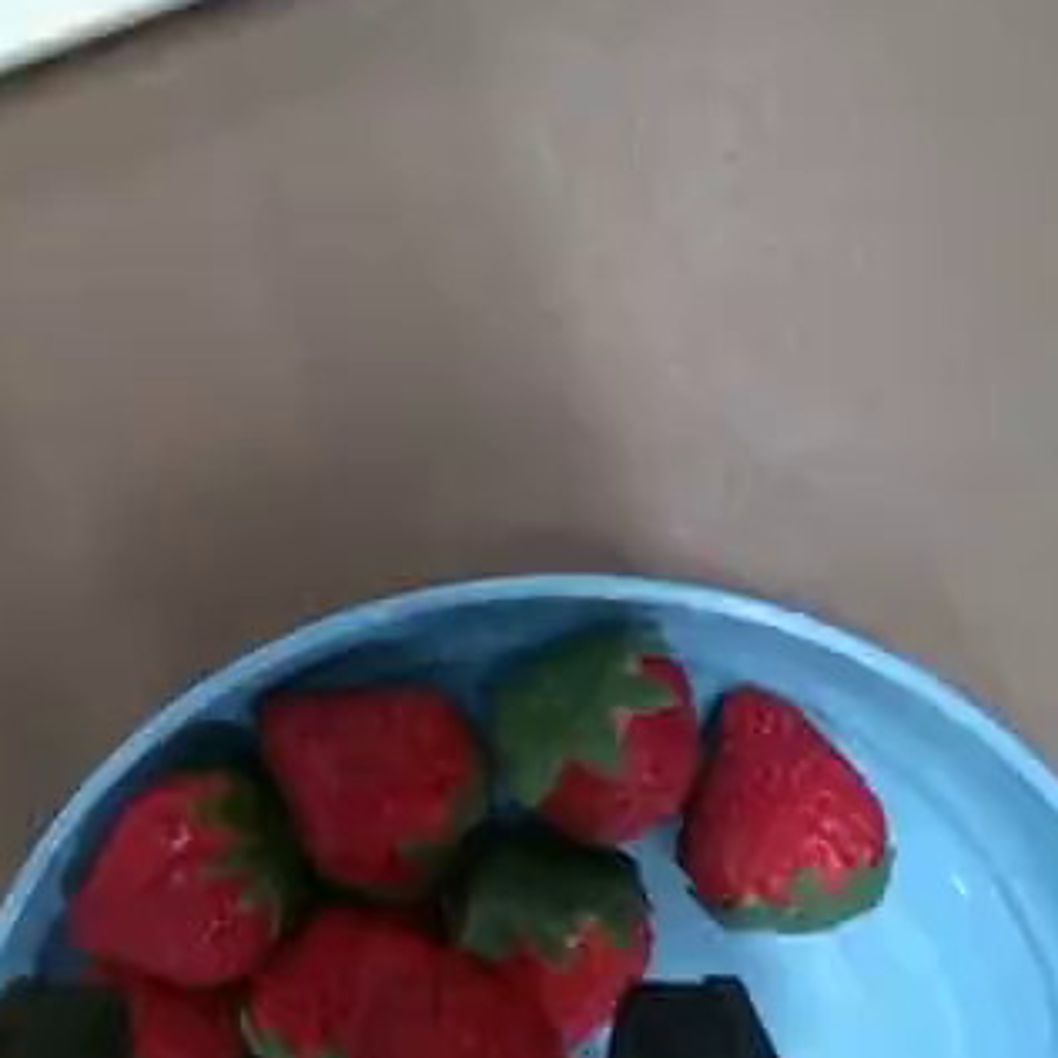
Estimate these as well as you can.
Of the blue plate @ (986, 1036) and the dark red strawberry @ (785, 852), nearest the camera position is the dark red strawberry.
